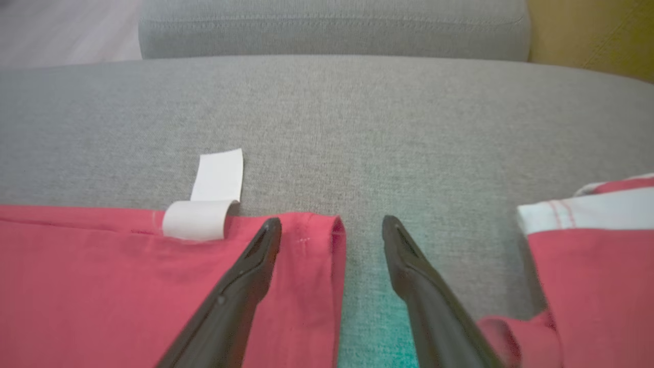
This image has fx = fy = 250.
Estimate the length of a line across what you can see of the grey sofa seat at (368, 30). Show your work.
Physical size ≈ 50.7 cm
Edge pixels: (139, 30), (529, 30)
Apparent size = 529 - 139 = 390 px
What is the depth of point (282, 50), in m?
0.32
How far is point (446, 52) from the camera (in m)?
0.30
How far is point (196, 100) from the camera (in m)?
0.17
